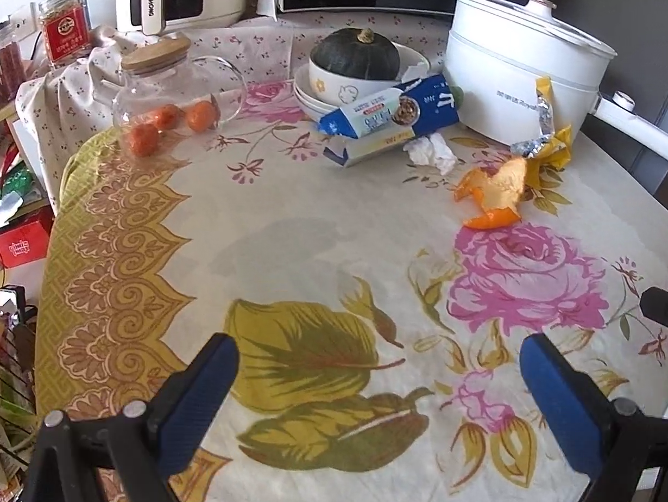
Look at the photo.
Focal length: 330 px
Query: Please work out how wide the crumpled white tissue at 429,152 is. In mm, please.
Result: 37 mm
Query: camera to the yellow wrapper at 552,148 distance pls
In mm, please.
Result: 321 mm
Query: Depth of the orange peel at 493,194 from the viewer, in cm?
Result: 30.6 cm
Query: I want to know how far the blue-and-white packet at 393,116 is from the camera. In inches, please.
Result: 11.9 in
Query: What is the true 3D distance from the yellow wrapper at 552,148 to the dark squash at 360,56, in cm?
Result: 23.2 cm
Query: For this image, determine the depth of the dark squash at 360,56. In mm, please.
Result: 321 mm
